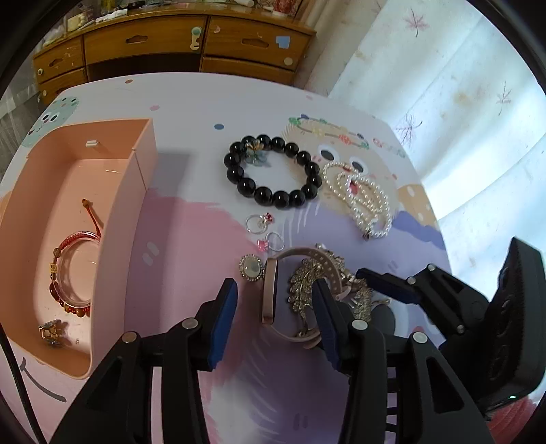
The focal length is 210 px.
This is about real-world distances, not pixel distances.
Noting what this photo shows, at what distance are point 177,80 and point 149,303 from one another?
298mm

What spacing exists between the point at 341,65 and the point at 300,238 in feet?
1.55

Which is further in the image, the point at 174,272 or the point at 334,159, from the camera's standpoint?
the point at 334,159

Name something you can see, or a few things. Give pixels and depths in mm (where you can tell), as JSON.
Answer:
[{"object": "small brooch", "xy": [51, 330]}, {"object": "wooden desk", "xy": [205, 38]}, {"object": "round pearl brooch", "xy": [252, 268], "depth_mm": 153}, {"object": "red bracelet", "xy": [73, 273]}, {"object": "black bead bracelet", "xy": [273, 171]}, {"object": "pink watch", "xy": [270, 294], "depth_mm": 137}]

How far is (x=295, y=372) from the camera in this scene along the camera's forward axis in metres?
0.13

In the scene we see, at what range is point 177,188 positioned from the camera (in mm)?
162

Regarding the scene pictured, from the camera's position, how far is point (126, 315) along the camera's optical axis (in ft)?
0.36

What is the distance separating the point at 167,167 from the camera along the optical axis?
166 millimetres

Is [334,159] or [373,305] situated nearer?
[373,305]

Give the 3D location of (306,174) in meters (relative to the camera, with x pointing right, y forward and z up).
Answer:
(0.035, 0.204, 0.058)

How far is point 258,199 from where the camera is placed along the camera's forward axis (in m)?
0.17

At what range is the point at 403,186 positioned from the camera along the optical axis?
0.27 m

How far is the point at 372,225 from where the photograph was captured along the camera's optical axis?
21.0 centimetres

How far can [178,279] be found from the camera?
0.439ft

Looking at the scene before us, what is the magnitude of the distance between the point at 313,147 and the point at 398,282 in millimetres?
175

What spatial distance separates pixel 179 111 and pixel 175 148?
64 mm

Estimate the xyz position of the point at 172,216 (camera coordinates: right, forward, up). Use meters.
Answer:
(-0.077, 0.151, 0.012)

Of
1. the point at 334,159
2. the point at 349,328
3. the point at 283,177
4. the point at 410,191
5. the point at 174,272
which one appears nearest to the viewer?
the point at 349,328
